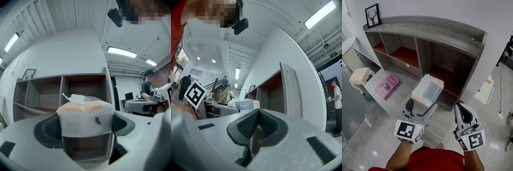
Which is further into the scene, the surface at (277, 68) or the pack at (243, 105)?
Looks like the surface at (277, 68).
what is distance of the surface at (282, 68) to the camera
It's about 19.3 cm away.
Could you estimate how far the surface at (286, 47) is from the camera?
The camera is 34.3 cm from the surface at (286, 47).
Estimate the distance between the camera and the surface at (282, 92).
32.9 cm or so.
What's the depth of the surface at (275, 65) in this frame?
Close to 46.8 cm.
